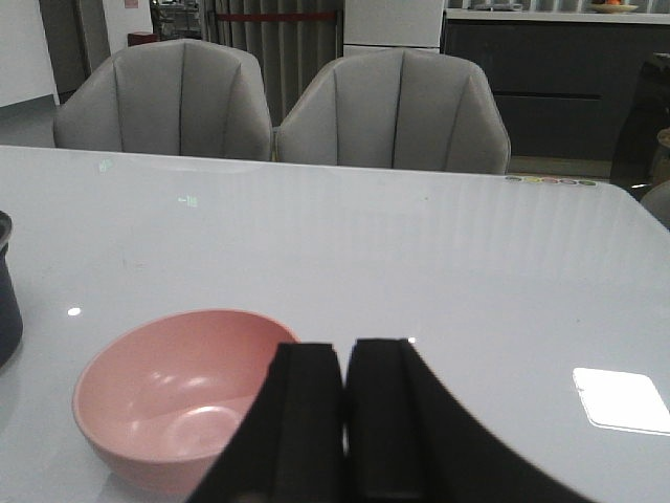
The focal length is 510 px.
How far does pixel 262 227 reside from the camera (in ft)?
2.153

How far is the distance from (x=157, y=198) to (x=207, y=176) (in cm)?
11.3

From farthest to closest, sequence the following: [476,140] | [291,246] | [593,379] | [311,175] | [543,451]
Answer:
[476,140]
[311,175]
[291,246]
[593,379]
[543,451]

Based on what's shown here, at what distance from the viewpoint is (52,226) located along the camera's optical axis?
2.127 feet

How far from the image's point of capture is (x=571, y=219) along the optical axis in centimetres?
70.2

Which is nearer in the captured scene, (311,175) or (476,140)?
(311,175)

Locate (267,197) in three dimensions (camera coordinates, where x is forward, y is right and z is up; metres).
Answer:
(0.758, -0.095, 0.062)

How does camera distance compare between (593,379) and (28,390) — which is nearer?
(28,390)

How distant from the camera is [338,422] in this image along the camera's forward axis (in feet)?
0.276

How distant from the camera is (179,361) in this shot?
37.4 centimetres

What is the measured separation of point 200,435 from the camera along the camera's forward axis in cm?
33.6

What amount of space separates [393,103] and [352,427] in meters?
1.130

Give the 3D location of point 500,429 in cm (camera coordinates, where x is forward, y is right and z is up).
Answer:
(35.7, 11.6, -13.0)

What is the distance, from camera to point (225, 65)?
1171mm

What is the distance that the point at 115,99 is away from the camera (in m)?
1.180

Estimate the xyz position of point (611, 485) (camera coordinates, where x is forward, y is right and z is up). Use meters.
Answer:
(0.317, 0.171, -0.150)

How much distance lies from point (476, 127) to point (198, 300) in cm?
74.8

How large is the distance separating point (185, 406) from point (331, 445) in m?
0.311

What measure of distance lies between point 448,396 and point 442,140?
1.075m

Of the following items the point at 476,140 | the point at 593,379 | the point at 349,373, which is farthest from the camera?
the point at 476,140

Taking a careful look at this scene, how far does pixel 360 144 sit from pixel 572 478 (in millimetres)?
920

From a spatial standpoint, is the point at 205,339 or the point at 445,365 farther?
the point at 445,365

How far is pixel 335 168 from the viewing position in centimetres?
89.1
